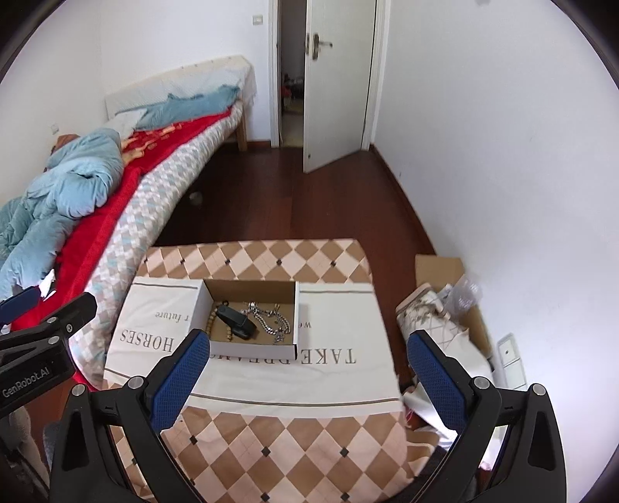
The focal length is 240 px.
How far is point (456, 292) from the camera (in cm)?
77.7
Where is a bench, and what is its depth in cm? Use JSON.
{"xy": [294, 445], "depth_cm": 29.2}
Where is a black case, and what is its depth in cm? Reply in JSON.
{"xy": [236, 321], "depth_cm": 38.5}
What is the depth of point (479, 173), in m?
0.707
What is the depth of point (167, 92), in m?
1.437
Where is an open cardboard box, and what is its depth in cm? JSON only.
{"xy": [252, 350], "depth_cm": 35.9}
